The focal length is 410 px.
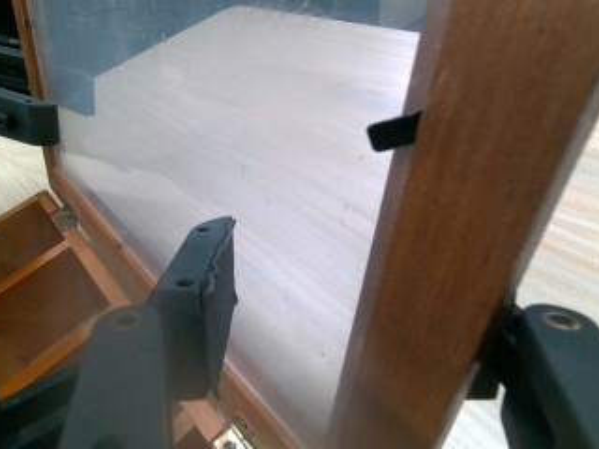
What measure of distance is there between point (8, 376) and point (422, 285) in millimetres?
217

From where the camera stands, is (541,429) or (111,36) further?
(111,36)

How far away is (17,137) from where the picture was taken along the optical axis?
0.645 ft

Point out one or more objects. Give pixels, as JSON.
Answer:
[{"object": "glass pane", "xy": [244, 120]}]

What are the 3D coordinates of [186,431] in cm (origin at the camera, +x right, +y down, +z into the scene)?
(-3.8, 6.9, 13.5)

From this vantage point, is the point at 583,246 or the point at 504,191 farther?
the point at 583,246

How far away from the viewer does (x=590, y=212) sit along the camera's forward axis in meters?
0.225

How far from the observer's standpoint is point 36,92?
223 millimetres

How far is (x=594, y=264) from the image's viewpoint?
0.203m

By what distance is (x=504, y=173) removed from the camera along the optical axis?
5.0cm

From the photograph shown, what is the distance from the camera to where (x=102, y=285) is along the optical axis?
0.588ft

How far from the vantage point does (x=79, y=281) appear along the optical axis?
0.218 m

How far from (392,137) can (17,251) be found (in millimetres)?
265

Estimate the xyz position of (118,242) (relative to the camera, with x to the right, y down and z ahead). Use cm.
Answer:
(-8.9, 0.9, 19.7)

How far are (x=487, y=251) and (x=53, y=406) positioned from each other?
0.219 ft

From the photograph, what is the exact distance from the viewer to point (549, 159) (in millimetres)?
47

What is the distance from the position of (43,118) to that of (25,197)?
0.196 meters

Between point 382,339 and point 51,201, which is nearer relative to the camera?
point 382,339
